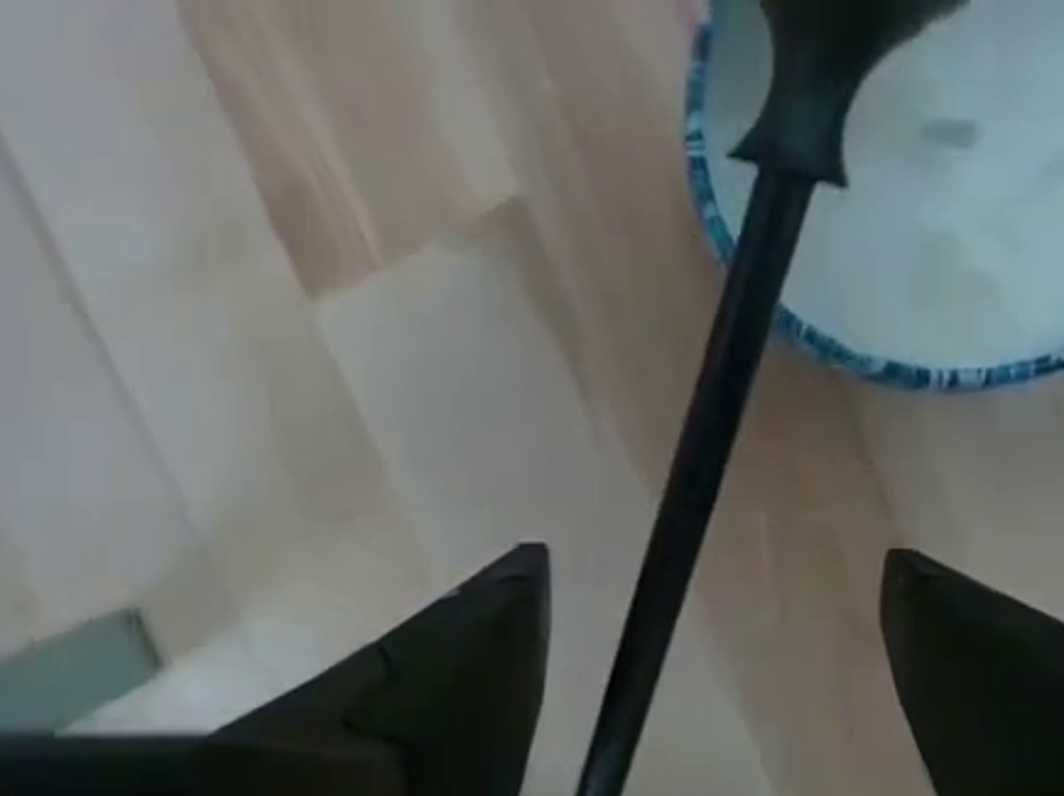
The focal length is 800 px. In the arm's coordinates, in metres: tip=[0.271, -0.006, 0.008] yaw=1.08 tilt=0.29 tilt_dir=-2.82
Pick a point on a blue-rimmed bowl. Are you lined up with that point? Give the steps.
Blue-rimmed bowl: pixel (1011, 368)
Spot straight below the gripper: (735, 543)
Error right in the picture ≈ 0.031 m
Error up in the picture ≈ 0.031 m
Picture right, in the arm's axes = (cos(yaw), sin(yaw)) = (cos(1.08), sin(1.08)) = (0.471, 0.882)
Picture up, in the arm's axes = (-sin(yaw), cos(yaw)) = (-0.882, 0.471)
Move = error right × picture right + error up × picture up = 0.031 × (0.471, 0.882) + 0.031 × (-0.882, 0.471) = (-0.013, 0.042) m
New position = tip + move = (0.271, -0.006) + (-0.013, 0.042) = (0.258, 0.036) m
Distance to move = √((-0.013)² + 0.042²) = 0.044 m
Lined up (within 0.02 m)? 0.044 ≥ 0.02, so no
